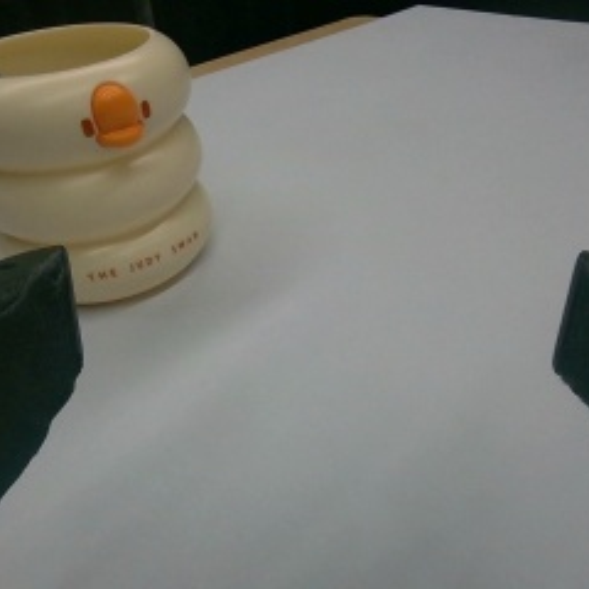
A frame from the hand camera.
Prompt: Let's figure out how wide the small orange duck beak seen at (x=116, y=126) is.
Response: 0.7 inches

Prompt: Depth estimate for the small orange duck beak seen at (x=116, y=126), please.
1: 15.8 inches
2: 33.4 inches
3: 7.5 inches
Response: 3

